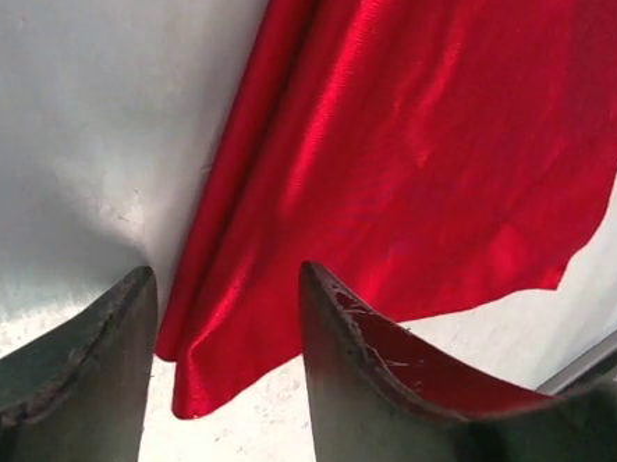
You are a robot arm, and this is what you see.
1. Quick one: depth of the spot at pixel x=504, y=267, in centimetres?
28.0 cm
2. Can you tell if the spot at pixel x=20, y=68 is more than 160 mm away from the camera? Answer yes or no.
No
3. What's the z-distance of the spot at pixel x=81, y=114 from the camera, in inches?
4.3 in
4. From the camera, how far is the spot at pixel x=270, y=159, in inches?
5.6 in
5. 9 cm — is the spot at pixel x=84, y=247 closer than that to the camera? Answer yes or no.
No
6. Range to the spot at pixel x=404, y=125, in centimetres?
17.6 cm
